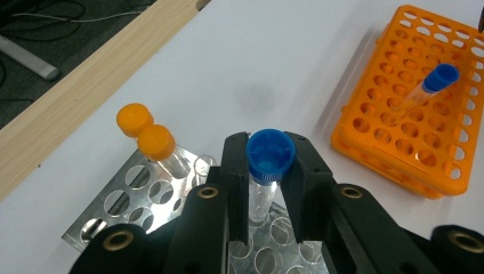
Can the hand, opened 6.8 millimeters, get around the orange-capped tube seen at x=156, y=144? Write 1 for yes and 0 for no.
0

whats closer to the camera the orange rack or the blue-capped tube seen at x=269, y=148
The blue-capped tube

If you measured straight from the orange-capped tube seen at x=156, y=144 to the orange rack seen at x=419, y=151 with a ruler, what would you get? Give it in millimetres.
241 millimeters

